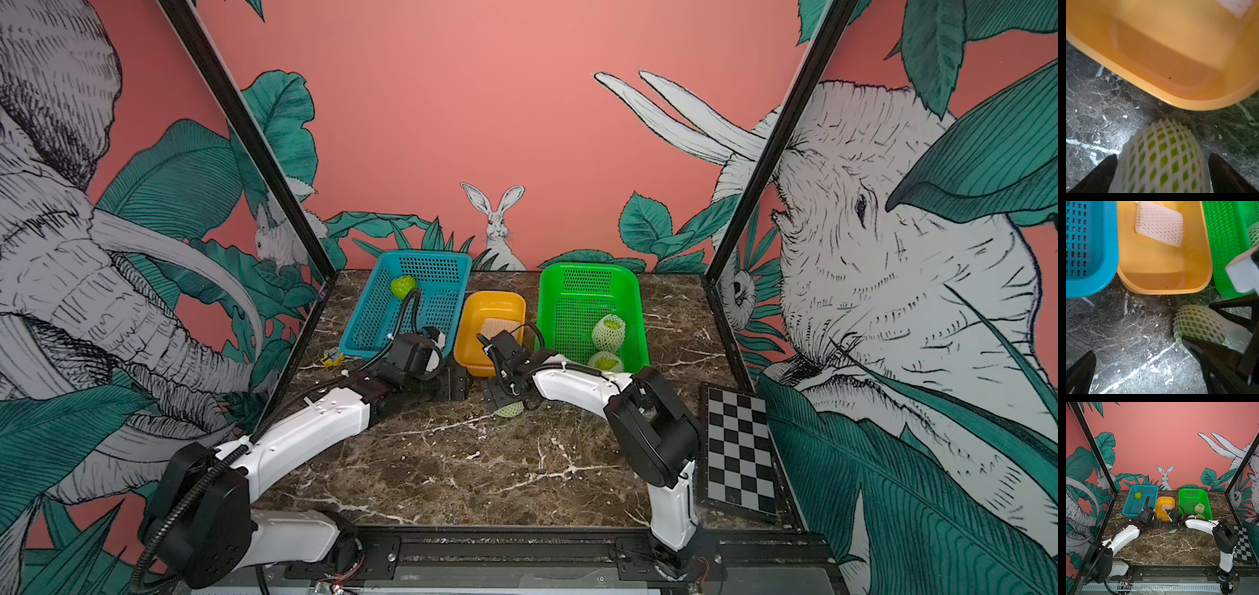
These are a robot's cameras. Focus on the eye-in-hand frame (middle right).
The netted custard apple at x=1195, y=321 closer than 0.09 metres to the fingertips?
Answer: no
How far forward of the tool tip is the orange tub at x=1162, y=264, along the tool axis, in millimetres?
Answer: That'd be 168 millimetres.
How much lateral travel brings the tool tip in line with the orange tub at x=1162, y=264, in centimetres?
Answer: Approximately 3.2 centimetres right.
